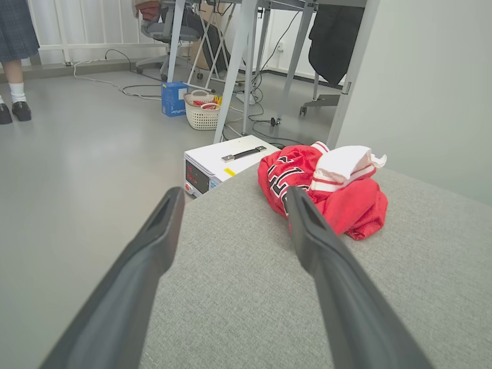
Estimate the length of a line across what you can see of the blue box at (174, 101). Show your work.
True size ≈ 21.2 cm
Edges: (174, 81), (174, 116)
Apparent size = 116 − 81 = 35 px
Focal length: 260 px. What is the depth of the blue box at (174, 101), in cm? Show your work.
Depth = focal length × true size / apparent size = 260 × 21.2 / 35 = 157.5 cm
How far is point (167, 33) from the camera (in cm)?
224.7
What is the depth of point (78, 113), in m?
1.687
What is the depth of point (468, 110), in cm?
54.0
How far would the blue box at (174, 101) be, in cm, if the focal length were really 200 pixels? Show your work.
Depth = focal length × true size / apparent size = 200 × 21.2 / 35 = 121.1 cm
